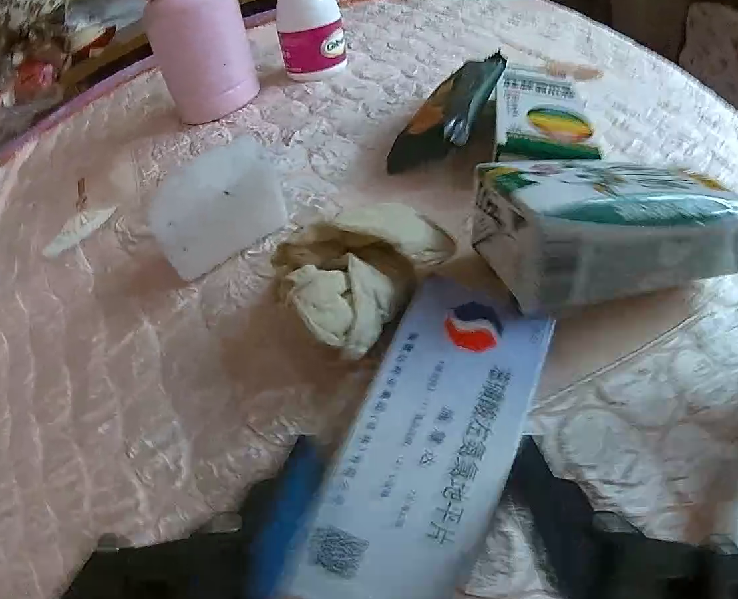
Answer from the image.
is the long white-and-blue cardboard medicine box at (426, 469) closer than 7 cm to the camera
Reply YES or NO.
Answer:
NO
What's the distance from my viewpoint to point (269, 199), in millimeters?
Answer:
roughly 167 mm
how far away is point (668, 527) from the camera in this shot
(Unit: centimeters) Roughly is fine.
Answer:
roughly 9 cm
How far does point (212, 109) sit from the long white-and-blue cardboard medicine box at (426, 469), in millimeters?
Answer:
roughly 278 mm
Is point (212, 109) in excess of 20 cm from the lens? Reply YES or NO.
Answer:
YES
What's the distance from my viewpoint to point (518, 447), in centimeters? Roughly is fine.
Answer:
roughly 10 cm
